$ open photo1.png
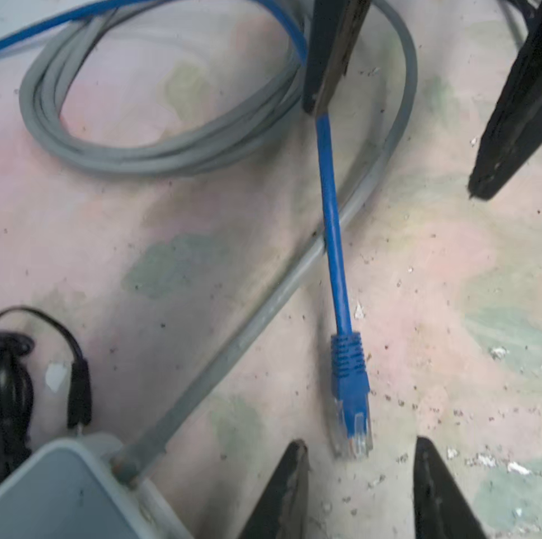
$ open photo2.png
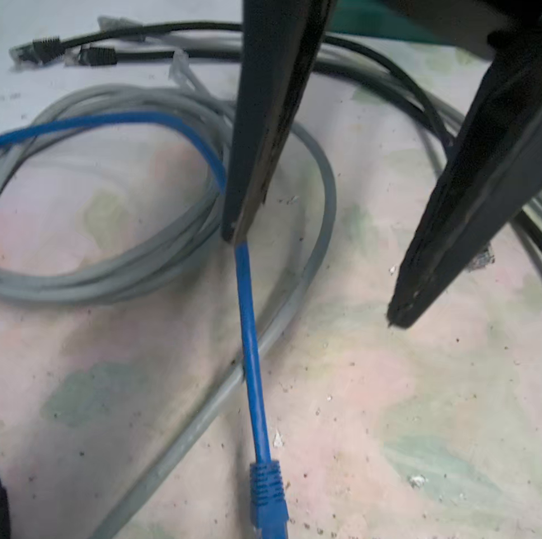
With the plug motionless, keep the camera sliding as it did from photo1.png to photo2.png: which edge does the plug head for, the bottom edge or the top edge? The bottom edge
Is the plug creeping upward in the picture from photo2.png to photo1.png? Yes
